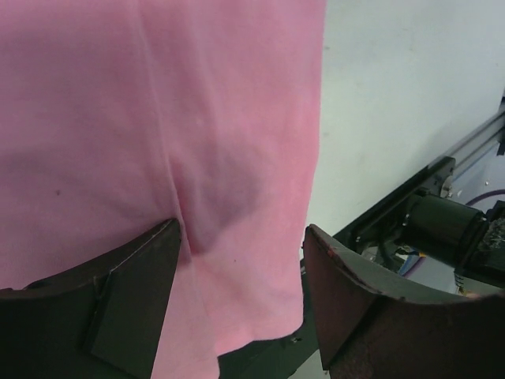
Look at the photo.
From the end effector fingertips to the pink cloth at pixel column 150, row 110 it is 7 cm.
